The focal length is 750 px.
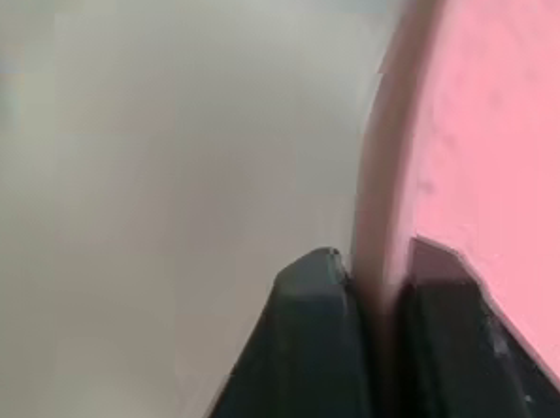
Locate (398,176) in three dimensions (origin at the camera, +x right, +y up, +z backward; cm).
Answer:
(1.3, 0.4, -8.2)

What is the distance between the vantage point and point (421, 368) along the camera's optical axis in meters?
0.069

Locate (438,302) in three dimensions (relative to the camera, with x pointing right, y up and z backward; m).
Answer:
(0.016, -0.009, -0.075)

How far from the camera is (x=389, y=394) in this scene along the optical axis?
0.075m

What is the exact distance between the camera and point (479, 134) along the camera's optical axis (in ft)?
0.393

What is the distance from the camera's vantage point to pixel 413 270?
81 millimetres

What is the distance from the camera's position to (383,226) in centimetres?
8.1

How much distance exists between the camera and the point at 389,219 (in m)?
0.081

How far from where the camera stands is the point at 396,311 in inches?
3.05

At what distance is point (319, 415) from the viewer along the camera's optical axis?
0.064 m

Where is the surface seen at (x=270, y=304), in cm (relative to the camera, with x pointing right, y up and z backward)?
(-0.1, -1.0, -7.7)

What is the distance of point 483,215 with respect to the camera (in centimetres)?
12.1
